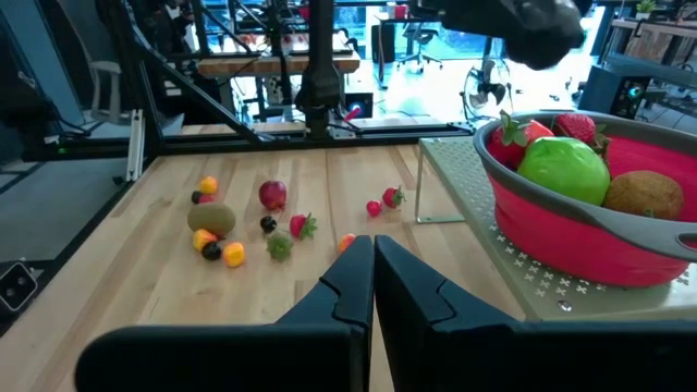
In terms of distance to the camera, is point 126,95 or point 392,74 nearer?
point 126,95

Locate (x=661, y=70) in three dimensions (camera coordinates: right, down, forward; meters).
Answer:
(2.549, -1.015, 2.845)

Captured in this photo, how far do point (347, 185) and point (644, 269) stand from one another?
0.476 metres

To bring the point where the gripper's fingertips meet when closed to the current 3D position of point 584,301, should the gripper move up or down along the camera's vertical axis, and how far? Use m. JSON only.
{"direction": "down", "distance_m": 0.056}

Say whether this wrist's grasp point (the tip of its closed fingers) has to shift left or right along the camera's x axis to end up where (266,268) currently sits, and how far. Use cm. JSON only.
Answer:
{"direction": "left", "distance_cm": 11.9}

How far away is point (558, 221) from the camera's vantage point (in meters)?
0.226

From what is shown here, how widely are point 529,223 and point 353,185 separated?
0.427 m

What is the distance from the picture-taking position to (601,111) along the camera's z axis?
301.6 centimetres

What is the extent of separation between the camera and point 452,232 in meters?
0.538

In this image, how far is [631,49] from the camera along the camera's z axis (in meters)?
3.059

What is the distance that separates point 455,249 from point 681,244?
0.326 m

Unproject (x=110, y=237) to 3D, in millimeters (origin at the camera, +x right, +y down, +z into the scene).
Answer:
(-359, 64, 533)

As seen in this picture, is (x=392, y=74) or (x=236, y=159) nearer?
(x=236, y=159)

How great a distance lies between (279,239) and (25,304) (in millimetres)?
304

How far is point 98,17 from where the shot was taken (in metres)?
0.706

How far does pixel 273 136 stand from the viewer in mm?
820

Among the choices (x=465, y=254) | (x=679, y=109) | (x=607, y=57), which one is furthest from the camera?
(x=607, y=57)

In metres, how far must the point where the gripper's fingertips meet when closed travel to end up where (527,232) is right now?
0.198

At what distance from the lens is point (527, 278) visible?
26.7 centimetres

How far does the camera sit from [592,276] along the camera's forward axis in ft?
0.819

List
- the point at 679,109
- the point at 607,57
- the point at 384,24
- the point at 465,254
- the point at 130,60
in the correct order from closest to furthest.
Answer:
1. the point at 465,254
2. the point at 130,60
3. the point at 679,109
4. the point at 607,57
5. the point at 384,24

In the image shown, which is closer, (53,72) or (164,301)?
(164,301)

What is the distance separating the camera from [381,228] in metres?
0.550

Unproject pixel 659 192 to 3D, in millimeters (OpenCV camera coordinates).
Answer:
(236, -3, 265)

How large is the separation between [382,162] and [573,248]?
1.707 ft

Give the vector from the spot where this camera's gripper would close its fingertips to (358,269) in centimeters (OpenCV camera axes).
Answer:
(-0.8, -0.2, -2.9)

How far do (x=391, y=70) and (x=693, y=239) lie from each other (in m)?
3.986
